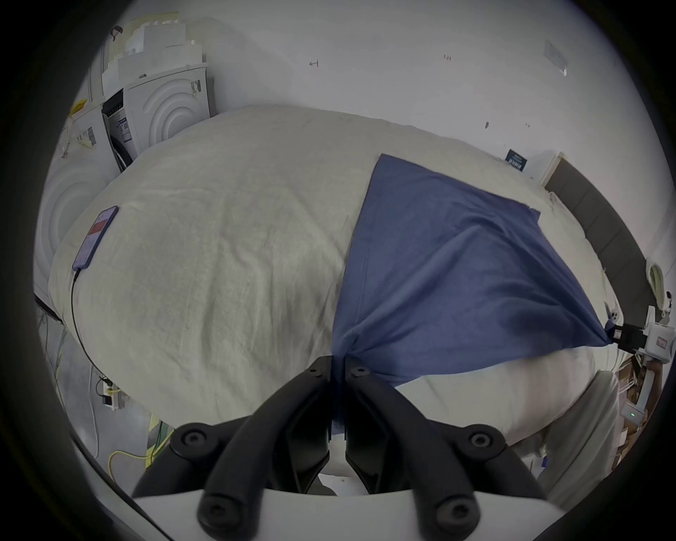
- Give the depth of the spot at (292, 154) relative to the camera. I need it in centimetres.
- 37.6 cm.
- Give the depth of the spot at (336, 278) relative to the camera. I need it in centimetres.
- 21.7 cm.
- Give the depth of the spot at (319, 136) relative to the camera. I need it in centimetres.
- 46.4 cm.
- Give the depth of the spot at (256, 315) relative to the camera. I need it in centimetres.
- 18.2 cm.
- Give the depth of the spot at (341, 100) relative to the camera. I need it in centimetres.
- 80.3 cm.
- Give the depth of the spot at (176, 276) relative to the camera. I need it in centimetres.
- 19.0 cm.
